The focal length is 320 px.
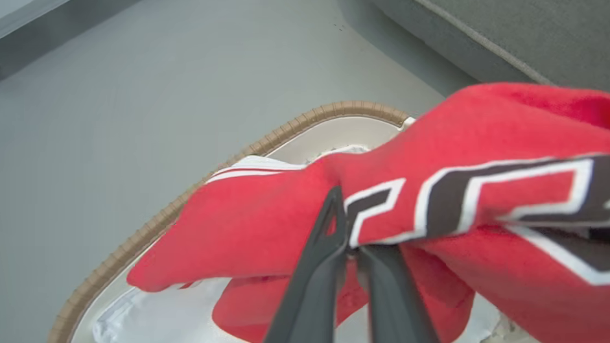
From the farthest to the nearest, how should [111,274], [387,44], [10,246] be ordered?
[387,44]
[10,246]
[111,274]

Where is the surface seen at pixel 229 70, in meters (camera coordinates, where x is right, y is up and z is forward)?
(-0.108, 0.147, 0.493)

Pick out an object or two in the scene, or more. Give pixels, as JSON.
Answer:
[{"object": "clothing", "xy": [510, 214]}]

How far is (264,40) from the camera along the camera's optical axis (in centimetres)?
51.4

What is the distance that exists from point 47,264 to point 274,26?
445 mm

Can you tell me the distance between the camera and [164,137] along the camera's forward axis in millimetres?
451

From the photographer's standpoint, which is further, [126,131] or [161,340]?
[126,131]

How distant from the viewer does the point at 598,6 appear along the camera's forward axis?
0.724 feet

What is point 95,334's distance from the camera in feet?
0.738

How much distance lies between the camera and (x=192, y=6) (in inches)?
21.89

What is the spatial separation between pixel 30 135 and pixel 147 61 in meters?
0.187

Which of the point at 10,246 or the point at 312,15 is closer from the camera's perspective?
the point at 10,246

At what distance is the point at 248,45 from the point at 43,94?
0.995 ft

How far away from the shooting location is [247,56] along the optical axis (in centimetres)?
50.2

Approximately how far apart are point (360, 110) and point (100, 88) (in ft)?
1.366

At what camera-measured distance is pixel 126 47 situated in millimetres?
527

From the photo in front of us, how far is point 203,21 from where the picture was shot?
539 millimetres

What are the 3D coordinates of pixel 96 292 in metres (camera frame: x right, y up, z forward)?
(-0.145, -0.085, 0.226)
